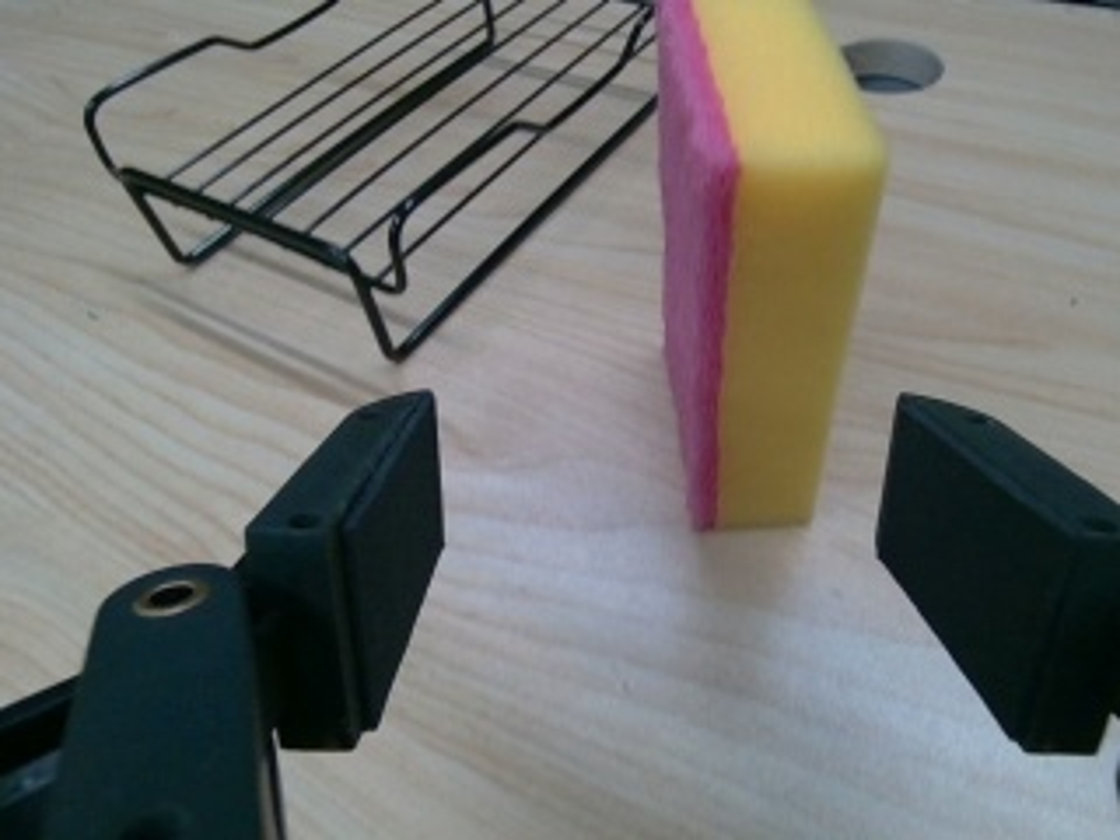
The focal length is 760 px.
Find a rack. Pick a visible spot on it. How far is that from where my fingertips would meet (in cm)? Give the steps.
Where the fingertips would meet: at (660, 464), depth ≈ 11.2 cm
Rack: at (446, 113), depth ≈ 34.7 cm
Forward = object depth − fingertip depth = 34.7 − 11.2 = 23.5 cm
Right of the fingertips ≈ -7.9 cm
Down from the fingertips ≈ -14.6 cm
Total distance = √(forward² + right² + down²) = √(23.5² + (-7.9)² + (-14.6)²) = 28.8 cm
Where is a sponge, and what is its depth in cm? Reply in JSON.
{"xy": [768, 138], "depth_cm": 11.6}
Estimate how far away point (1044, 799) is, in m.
0.16
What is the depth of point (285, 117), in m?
0.36
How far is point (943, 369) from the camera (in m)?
0.23
